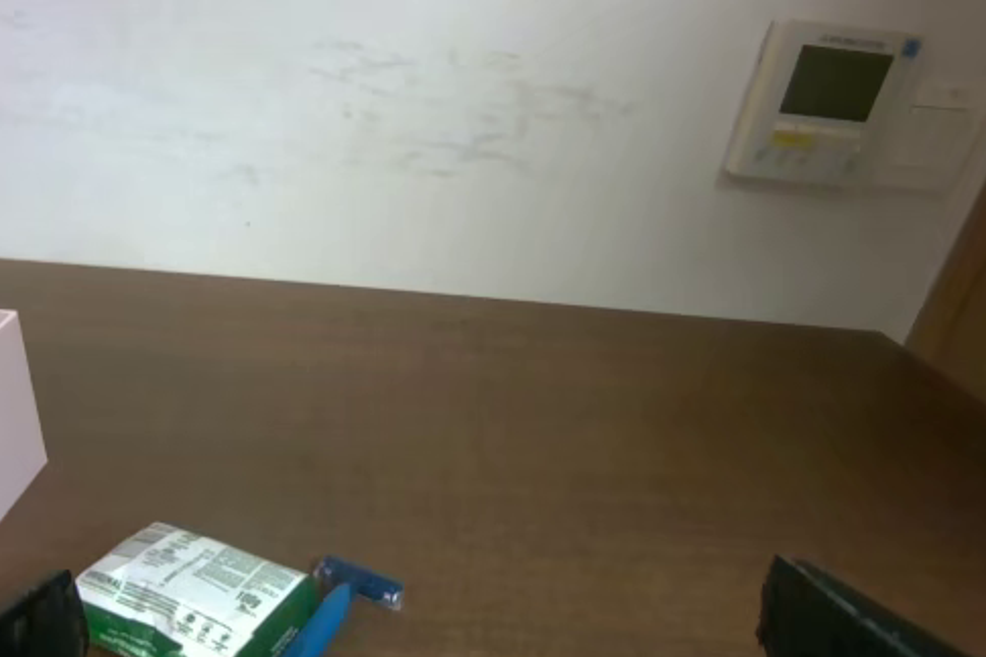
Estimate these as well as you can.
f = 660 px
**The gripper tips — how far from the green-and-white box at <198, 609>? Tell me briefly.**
18.0 cm, roughly.

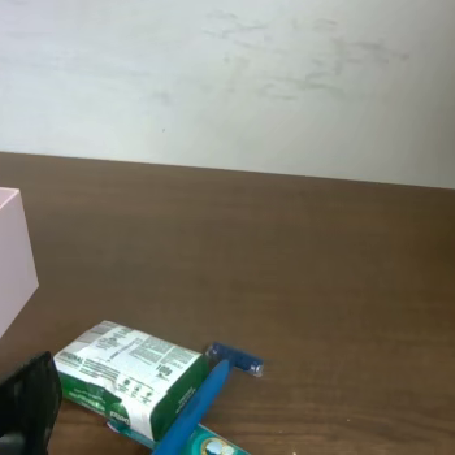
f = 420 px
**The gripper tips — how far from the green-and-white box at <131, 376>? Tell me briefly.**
18.0 cm, roughly.

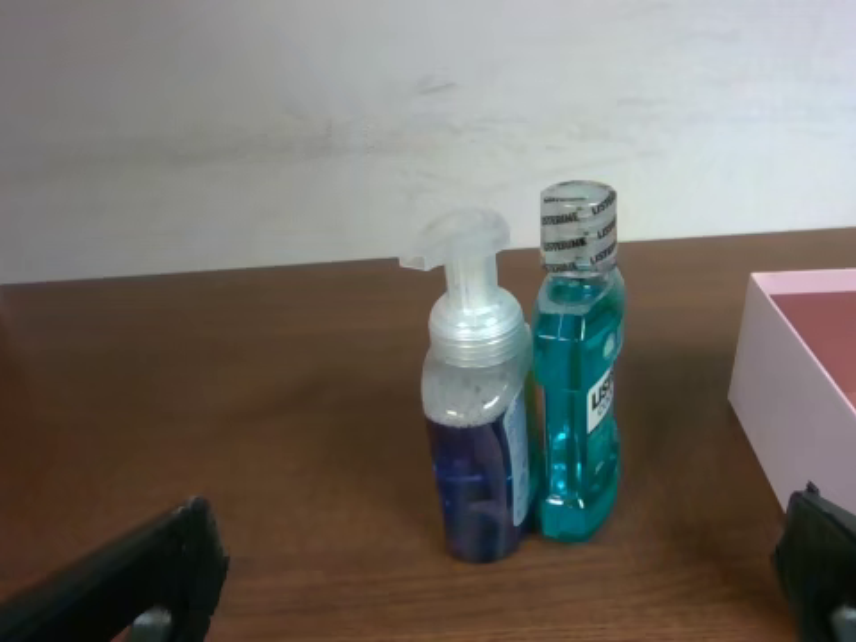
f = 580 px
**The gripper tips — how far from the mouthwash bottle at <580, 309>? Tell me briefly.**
15.7 cm, roughly.

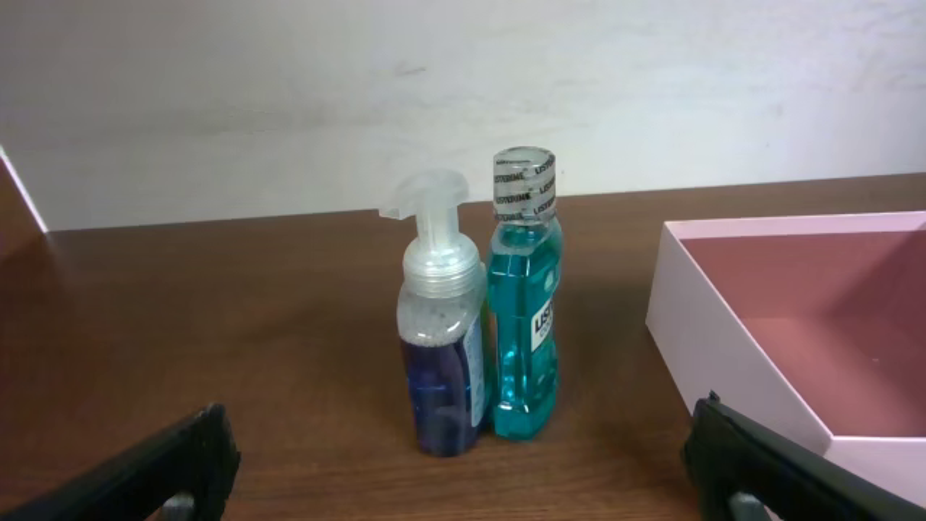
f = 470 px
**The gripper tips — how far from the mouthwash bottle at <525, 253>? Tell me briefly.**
15.5 cm, roughly.

